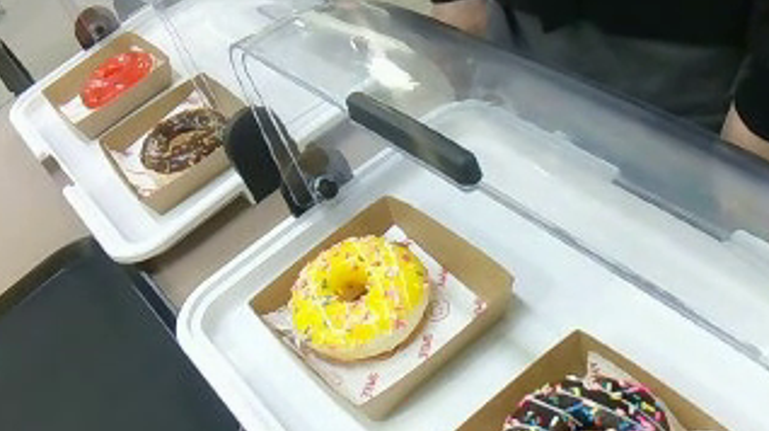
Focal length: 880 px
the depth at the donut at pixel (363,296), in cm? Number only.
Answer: 56
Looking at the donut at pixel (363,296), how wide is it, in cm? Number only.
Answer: 9
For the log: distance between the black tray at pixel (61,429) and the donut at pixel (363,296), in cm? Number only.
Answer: 29
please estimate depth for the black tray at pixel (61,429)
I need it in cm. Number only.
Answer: 67
